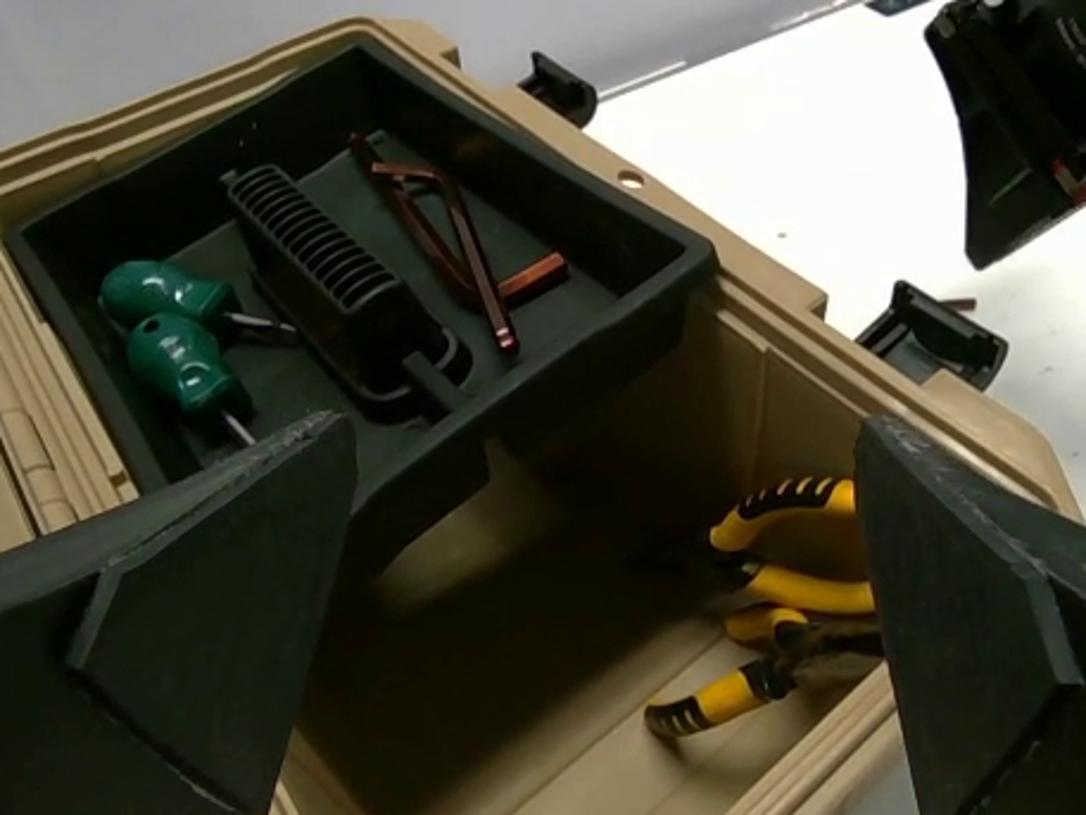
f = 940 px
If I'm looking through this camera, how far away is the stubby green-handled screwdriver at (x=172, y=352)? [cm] 37.5 centimetres.
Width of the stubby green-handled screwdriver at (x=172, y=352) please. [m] 0.027 metres.
